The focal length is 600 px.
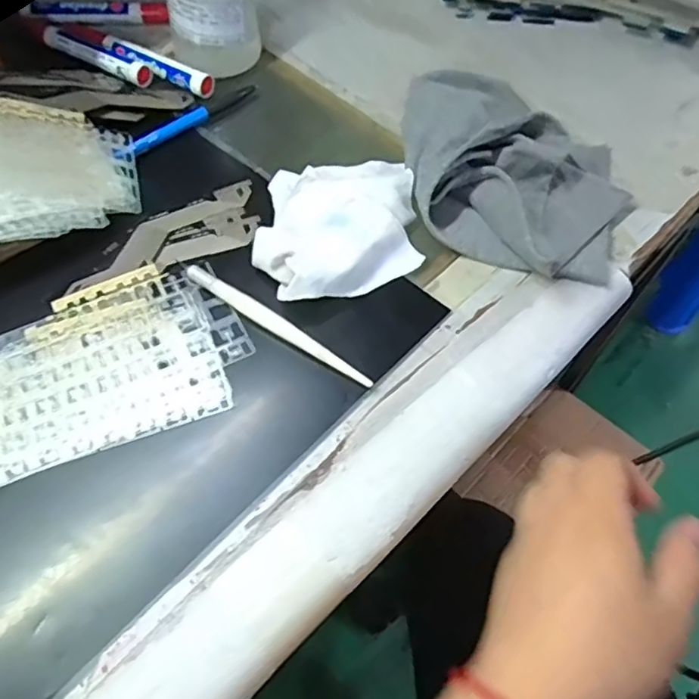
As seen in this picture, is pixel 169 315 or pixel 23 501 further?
pixel 169 315

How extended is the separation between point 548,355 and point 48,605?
0.287 metres

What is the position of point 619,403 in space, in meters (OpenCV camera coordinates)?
(0.605, 0.121, 1.342)

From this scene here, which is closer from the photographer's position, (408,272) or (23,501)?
(23,501)

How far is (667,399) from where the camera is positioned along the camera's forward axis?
1.362 metres

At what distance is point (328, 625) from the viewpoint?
1.026 m

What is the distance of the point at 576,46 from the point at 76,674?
562mm

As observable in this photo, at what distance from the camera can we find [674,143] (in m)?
0.445

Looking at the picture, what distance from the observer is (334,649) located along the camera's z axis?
1020 mm

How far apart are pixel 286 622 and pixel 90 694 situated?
0.282ft

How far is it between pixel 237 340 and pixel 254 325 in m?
0.013

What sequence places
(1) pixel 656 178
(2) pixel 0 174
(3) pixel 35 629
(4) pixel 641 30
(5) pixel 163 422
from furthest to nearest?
(4) pixel 641 30
(1) pixel 656 178
(2) pixel 0 174
(5) pixel 163 422
(3) pixel 35 629

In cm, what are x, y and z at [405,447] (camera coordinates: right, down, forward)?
(2.9, 5.0, 30.9)

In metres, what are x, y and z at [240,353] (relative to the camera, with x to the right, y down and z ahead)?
(-0.062, 0.002, 0.340)

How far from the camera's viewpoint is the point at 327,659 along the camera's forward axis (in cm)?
100.7

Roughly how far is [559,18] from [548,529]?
44.6 centimetres

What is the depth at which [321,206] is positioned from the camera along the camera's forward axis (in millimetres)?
379

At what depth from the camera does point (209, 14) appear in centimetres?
43.0

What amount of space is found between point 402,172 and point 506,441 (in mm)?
711

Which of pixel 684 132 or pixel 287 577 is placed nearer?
pixel 287 577

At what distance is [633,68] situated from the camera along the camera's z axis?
493 millimetres

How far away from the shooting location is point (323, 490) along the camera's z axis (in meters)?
0.298

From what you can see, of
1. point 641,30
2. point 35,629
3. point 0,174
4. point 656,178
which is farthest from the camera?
point 641,30
